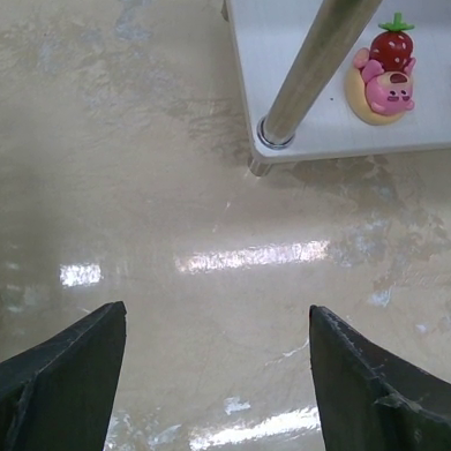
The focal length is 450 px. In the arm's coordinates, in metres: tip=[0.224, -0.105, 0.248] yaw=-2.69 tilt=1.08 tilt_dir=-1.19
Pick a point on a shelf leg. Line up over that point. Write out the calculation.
Shelf leg: at (325, 52)
Going straight down, the gripper lands at: (185, 334)
Offset right in the image ≈ 0.063 m
Offset up in the image ≈ 0.143 m
Image right, in the arm's axes = (cos(yaw), sin(yaw)) = (cos(-2.69), sin(-2.69)) = (-0.900, -0.436)
Image up, in the arm's axes = (-sin(yaw), cos(yaw)) = (0.436, -0.900)
Move = offset right × image right + offset up × image up = 0.063 × (-0.900, -0.436) + 0.143 × (0.436, -0.900) = (0.006, -0.156) m
Target = tip + move = (0.224, -0.105) + (0.006, -0.156) = (0.230, -0.261) m
Distance to move = √(0.006² + (-0.156)²) = 0.156 m
Lined up before the move (within 0.02 m)? 0.156 ≥ 0.02, so no
